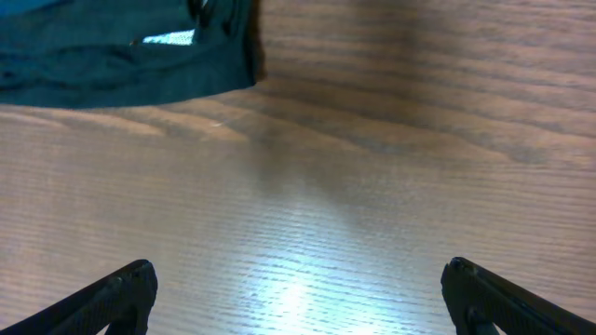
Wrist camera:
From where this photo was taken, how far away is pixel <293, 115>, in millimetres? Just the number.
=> 197
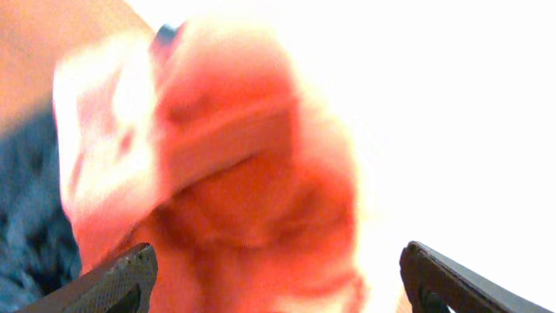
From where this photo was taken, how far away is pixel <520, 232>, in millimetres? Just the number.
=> 267
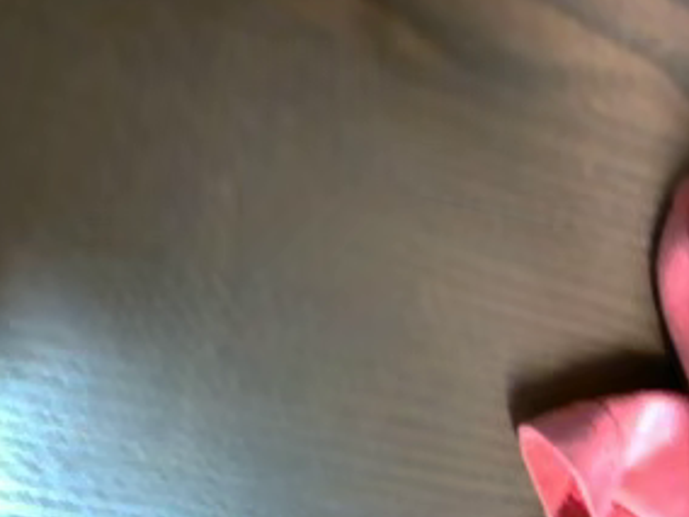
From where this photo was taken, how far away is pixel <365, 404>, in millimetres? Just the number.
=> 187
